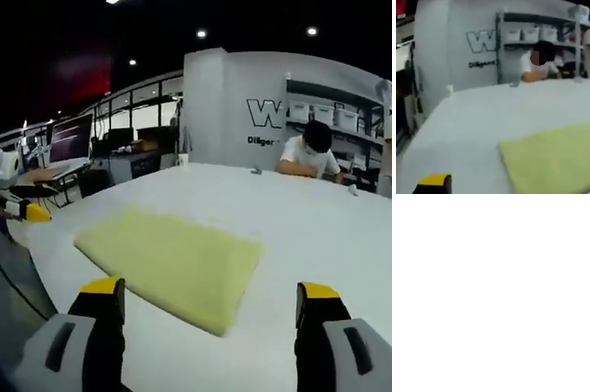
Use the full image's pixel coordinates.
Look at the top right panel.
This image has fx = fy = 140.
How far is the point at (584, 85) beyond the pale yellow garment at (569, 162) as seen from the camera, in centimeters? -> 70.9 cm
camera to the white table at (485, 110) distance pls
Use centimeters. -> 61.6 cm
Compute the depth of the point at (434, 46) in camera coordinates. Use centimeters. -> 232.6 cm
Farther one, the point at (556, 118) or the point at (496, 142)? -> The point at (556, 118)
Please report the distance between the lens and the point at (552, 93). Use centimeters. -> 76.8 cm
